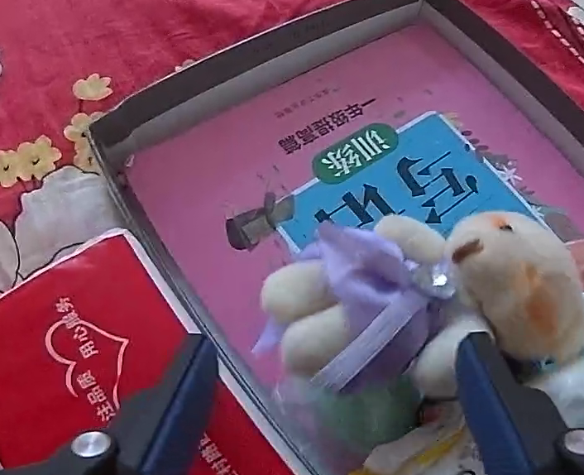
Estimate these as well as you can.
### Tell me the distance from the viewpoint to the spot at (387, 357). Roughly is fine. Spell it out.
five inches

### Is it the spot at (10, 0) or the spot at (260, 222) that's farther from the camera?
the spot at (10, 0)

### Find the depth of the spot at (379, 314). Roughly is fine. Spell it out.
five inches

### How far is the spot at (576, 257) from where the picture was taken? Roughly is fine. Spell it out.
nine inches

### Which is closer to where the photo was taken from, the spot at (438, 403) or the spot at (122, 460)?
the spot at (122, 460)

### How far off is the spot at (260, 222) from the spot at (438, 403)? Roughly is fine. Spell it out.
five inches

